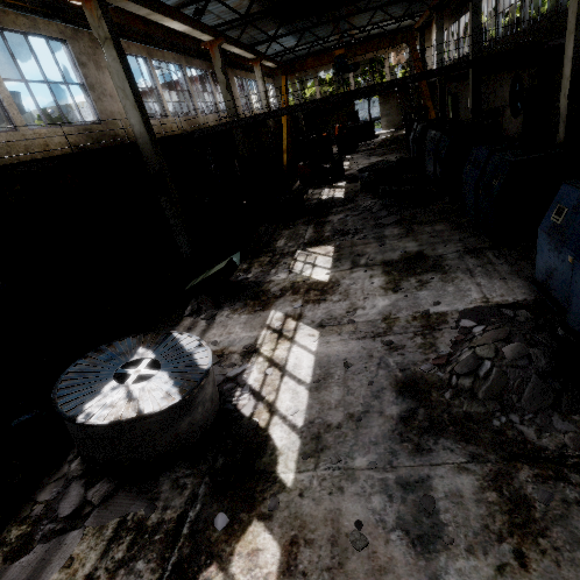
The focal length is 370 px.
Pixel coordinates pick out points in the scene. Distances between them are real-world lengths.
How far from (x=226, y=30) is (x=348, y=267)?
23.7 metres

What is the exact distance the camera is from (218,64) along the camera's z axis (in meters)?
20.3

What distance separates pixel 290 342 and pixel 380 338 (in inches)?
66.4

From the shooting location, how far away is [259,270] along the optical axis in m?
11.1

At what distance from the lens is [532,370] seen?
4.42m

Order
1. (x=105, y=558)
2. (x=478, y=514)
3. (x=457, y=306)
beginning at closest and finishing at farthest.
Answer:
(x=478, y=514) < (x=105, y=558) < (x=457, y=306)

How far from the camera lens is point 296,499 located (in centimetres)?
395

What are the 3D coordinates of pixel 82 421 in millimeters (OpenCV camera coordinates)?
(-2464, 1576, 4445)

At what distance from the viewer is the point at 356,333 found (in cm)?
674

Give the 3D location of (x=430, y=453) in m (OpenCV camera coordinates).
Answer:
(1.61, 1.89, 4.04)

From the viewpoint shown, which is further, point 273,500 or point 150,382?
point 150,382

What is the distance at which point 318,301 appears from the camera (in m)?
8.35

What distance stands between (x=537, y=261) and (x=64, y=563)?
830 centimetres

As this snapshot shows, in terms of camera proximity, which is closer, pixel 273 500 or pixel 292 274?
pixel 273 500

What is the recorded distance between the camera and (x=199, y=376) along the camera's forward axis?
199 inches

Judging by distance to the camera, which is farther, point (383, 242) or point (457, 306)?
point (383, 242)

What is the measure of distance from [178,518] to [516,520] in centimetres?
353

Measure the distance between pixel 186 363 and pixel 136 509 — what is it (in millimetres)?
1897

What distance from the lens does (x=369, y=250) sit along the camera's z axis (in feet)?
34.3

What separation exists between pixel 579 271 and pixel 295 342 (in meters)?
4.58

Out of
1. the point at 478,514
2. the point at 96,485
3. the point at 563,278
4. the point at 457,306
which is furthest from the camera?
the point at 457,306

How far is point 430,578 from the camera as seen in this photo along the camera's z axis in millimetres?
2926

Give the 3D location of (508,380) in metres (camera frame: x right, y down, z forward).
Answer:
(2.77, 1.15, 4.49)
